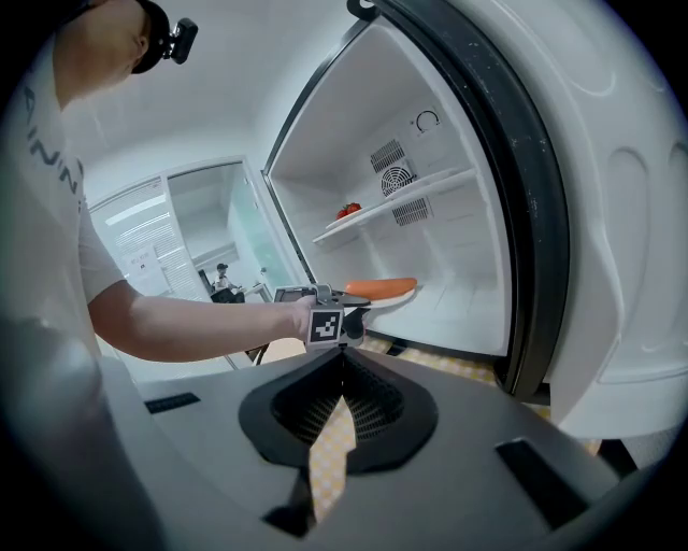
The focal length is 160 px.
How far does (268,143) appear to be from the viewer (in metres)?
1.294

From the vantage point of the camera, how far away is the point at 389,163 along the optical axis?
0.308 m

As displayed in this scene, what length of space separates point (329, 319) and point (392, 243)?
26.7cm

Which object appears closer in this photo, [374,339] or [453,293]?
[453,293]

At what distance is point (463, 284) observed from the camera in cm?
28.7

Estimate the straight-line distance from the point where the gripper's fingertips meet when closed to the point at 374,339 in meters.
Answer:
0.251

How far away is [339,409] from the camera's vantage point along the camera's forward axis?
0.688 feet

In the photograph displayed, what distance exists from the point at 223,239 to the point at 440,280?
12.985 feet

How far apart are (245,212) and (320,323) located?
2205 millimetres

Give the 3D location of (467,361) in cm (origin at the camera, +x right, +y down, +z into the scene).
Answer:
(17.4, 12.5, 18.6)

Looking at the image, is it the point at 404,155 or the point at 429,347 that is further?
the point at 404,155

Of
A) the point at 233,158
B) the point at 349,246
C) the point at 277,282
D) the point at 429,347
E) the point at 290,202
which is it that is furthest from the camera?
the point at 277,282

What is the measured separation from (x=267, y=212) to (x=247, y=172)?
19.77 inches

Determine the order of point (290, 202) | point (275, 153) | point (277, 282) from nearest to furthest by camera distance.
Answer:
1. point (275, 153)
2. point (290, 202)
3. point (277, 282)

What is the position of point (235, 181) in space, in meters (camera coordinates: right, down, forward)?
(-1.376, -1.157, 1.657)

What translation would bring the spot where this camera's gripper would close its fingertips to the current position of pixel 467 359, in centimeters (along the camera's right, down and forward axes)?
(18.0, 7.0, 7.9)

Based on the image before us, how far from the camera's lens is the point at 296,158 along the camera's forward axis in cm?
28.1

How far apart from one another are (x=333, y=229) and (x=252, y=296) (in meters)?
3.791

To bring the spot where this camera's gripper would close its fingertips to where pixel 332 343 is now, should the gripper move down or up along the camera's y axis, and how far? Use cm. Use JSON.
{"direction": "down", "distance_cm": 5.4}

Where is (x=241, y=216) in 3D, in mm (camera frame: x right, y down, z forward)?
(-1477, -805, 2010)

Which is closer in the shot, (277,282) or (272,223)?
(272,223)

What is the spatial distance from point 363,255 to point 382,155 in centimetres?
25.7

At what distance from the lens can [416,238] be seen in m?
0.355

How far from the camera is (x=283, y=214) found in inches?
13.39

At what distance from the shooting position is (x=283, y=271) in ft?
5.871

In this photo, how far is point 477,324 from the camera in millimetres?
192

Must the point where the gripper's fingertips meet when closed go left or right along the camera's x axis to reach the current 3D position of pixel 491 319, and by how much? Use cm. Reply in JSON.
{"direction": "right", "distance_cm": 21.7}
